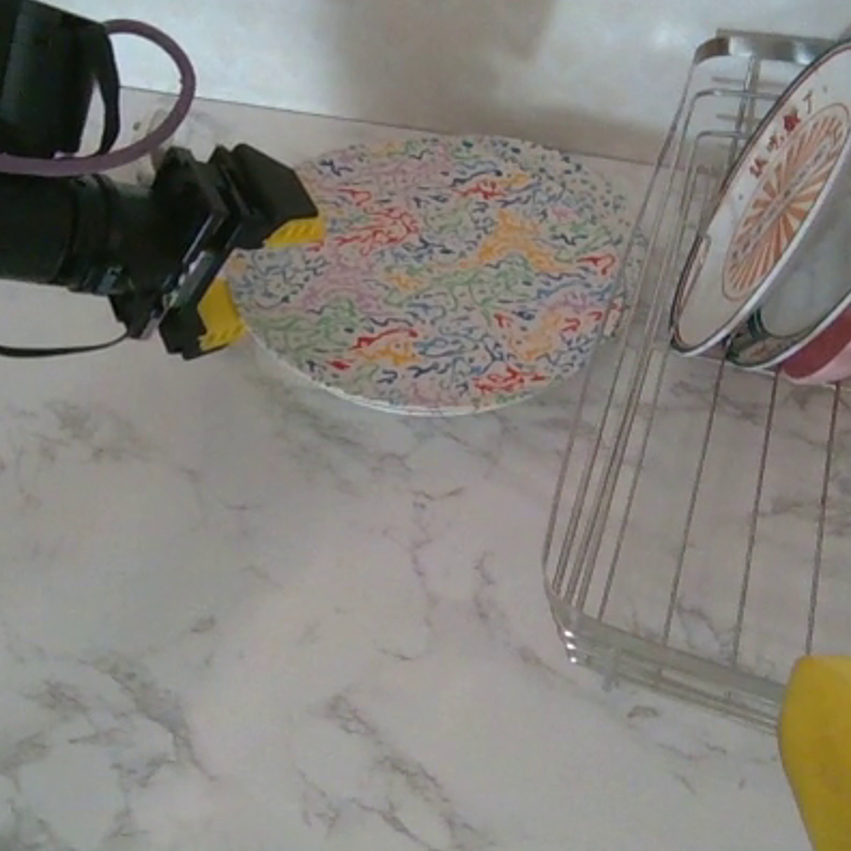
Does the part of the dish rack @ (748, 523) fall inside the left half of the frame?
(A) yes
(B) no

B

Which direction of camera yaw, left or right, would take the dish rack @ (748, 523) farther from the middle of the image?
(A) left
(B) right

A

